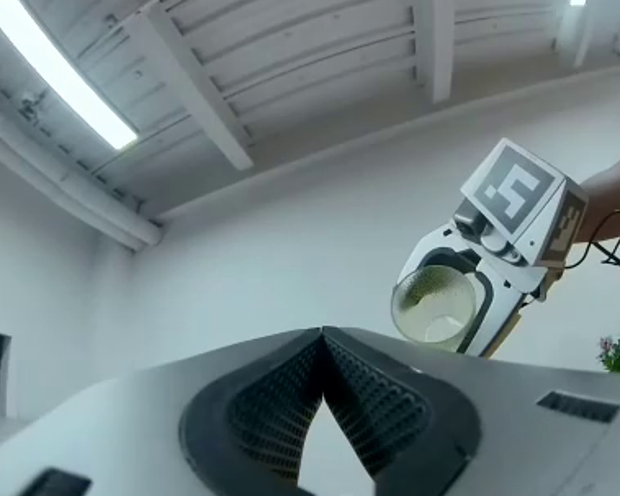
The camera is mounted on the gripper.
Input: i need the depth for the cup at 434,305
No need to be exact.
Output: 25 centimetres
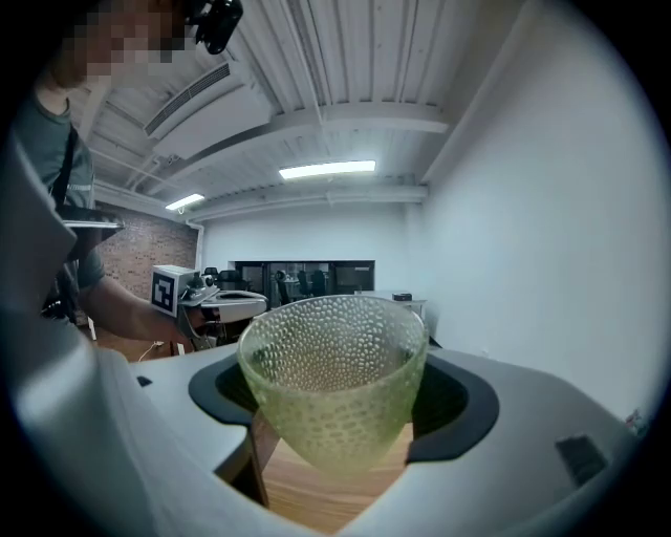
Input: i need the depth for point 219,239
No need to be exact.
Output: 331 centimetres
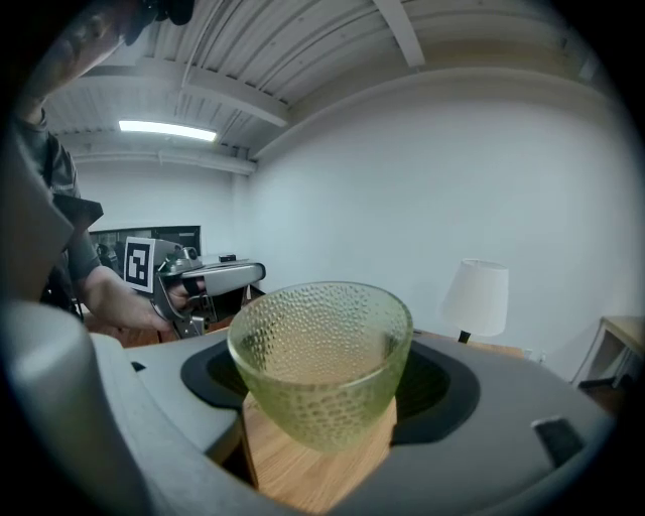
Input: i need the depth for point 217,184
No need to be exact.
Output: 231 centimetres
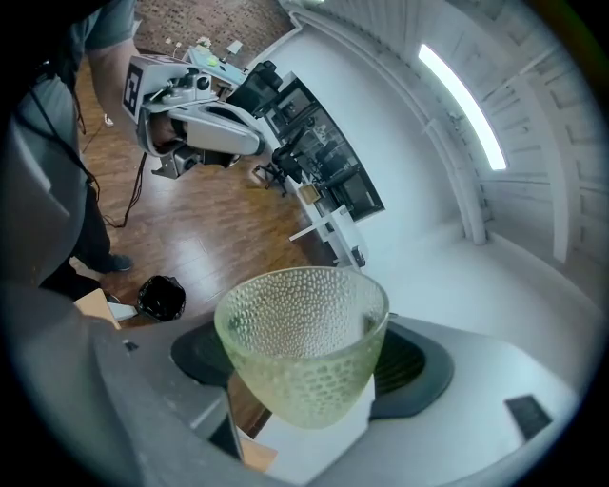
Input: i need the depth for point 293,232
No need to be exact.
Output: 204 centimetres
